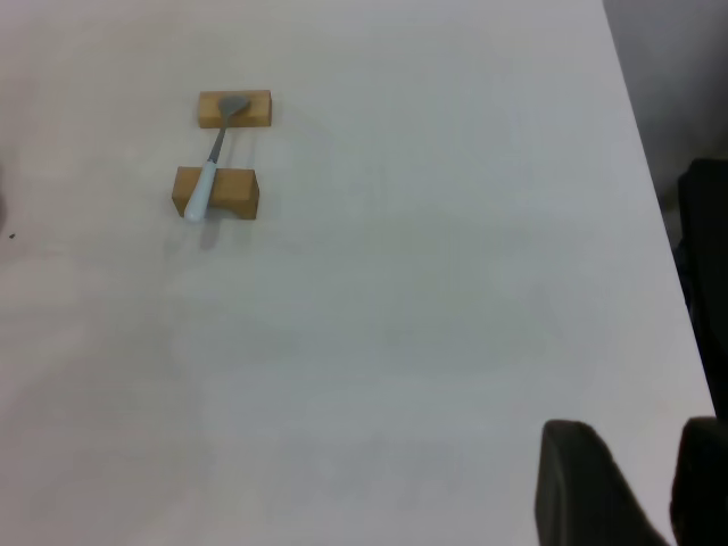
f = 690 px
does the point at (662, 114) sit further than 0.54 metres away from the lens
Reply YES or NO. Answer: YES
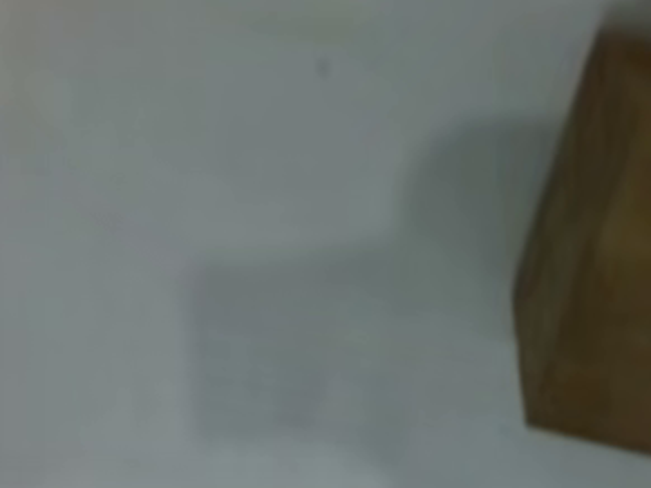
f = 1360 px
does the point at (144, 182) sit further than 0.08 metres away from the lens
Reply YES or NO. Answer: YES
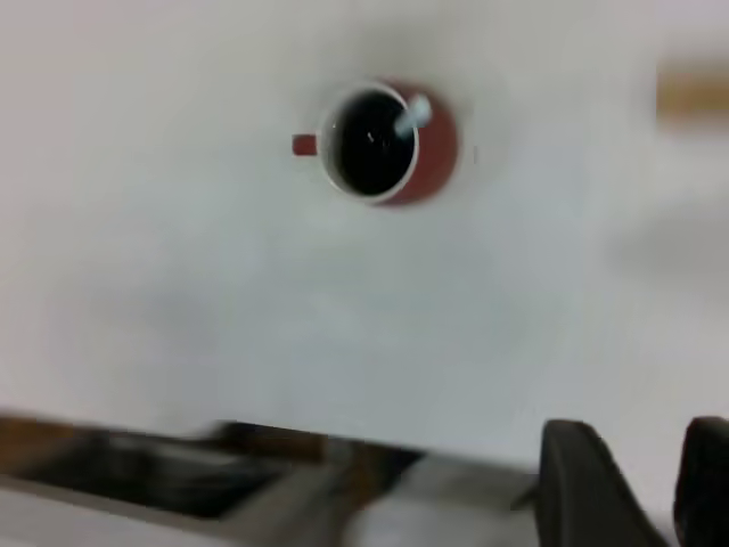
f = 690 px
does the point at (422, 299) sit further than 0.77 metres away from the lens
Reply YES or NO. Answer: NO
